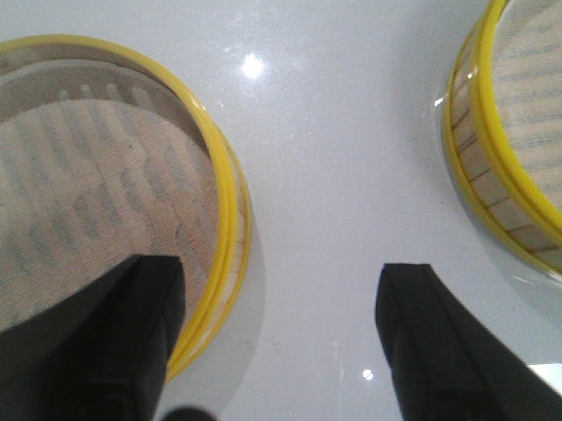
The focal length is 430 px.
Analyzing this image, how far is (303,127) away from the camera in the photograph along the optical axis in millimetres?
302

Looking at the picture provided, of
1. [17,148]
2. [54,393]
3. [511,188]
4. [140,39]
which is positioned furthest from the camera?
[140,39]

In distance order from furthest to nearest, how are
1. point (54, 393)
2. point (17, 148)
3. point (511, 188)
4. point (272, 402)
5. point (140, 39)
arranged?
point (140, 39) → point (17, 148) → point (272, 402) → point (511, 188) → point (54, 393)

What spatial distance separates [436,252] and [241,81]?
0.179 metres

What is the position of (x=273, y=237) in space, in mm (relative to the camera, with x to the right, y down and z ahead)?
(-6, 31, 289)

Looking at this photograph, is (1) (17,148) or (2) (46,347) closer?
(2) (46,347)

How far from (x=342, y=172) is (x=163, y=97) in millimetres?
127

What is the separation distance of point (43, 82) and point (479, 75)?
0.268 metres

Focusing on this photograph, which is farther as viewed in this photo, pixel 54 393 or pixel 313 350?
pixel 313 350

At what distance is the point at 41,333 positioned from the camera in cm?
7.4

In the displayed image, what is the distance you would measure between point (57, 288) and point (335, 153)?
197mm

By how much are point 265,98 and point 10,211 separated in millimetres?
184

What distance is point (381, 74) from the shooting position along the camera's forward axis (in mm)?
306

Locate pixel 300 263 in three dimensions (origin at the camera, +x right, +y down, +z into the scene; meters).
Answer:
(0.012, 0.048, 0.282)

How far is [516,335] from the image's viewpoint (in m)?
0.264

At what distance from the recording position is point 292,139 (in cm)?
30.1

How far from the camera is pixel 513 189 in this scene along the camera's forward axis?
22.4cm

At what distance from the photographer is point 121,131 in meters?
0.285

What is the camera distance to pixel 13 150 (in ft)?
0.938

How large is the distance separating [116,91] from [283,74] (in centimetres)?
11.5

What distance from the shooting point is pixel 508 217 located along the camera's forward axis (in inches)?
9.68

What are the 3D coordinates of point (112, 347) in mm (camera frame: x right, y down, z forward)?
(-31, 29, 79)

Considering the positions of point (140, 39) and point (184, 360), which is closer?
point (184, 360)
